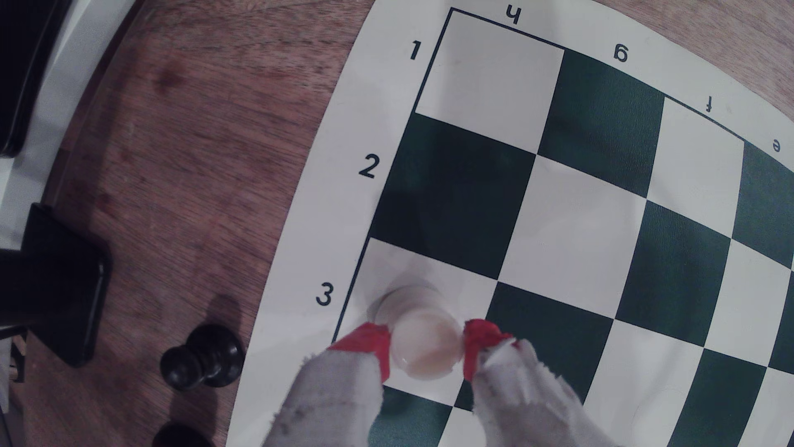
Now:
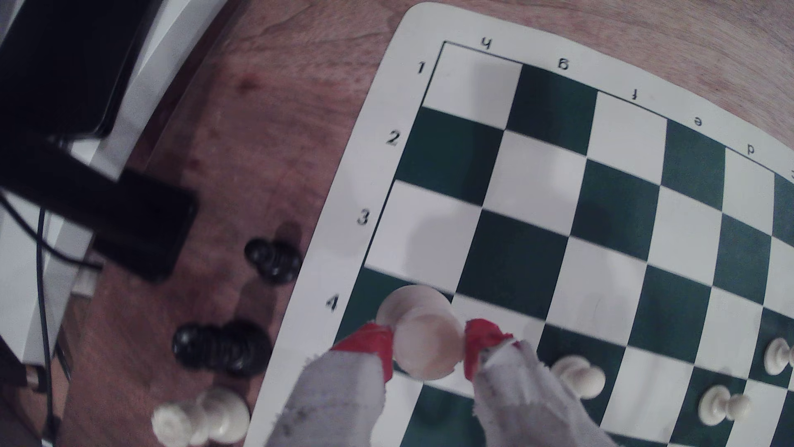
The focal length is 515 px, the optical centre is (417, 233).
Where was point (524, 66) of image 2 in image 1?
[567, 53]
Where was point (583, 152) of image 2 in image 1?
[643, 190]
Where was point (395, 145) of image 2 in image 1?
[372, 177]
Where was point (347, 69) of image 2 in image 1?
[305, 52]
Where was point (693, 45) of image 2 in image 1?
[769, 38]
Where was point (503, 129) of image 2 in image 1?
[534, 153]
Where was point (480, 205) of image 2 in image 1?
[499, 273]
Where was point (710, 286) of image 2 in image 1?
[766, 363]
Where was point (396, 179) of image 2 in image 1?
[375, 232]
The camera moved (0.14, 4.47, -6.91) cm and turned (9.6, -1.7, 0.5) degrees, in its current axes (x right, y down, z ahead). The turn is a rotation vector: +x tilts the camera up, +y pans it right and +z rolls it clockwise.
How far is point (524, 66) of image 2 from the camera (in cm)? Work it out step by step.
Same point in image 1: (567, 53)
Lens distortion: too large to triangulate
Depth ≈ 21.8 cm
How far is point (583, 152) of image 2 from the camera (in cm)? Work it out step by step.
Same point in image 1: (643, 190)
Lens distortion: too large to triangulate
Depth ≈ 20.7 cm
